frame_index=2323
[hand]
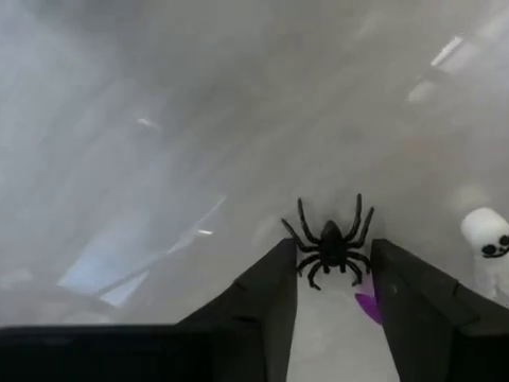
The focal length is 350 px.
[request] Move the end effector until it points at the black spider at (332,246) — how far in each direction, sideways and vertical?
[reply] Left by 0.2 cm, then up by 0.6 cm.
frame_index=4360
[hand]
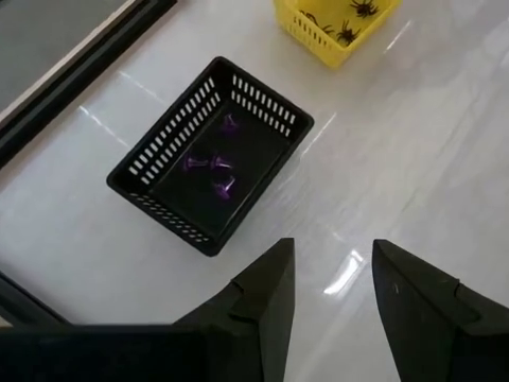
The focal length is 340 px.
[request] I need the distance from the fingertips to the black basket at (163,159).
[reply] 26.7 cm.
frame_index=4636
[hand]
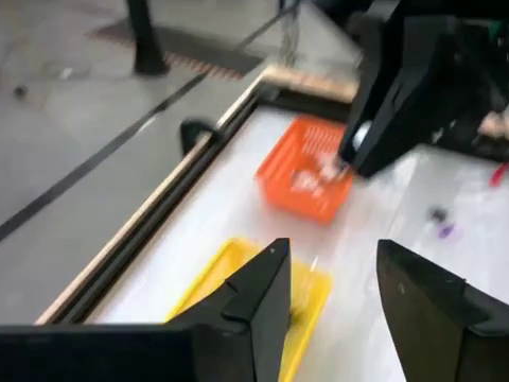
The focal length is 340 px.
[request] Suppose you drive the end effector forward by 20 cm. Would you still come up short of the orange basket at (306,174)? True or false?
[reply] True.
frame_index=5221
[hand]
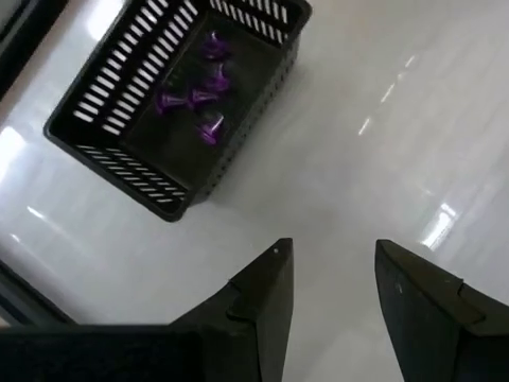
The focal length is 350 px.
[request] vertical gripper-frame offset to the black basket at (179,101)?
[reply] Up by 3.3 cm.
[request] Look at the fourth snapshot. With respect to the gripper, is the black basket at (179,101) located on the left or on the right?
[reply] Left.
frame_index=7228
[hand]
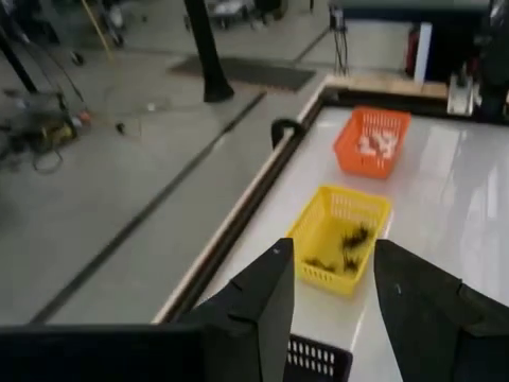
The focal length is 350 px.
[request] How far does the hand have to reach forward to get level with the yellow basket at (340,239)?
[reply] 36.3 cm.
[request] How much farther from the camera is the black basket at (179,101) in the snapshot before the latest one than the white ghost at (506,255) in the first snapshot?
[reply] 16.9 cm.
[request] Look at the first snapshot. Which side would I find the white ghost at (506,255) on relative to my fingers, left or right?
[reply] Right.
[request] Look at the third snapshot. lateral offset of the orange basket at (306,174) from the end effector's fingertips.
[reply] Left by 0.7 cm.
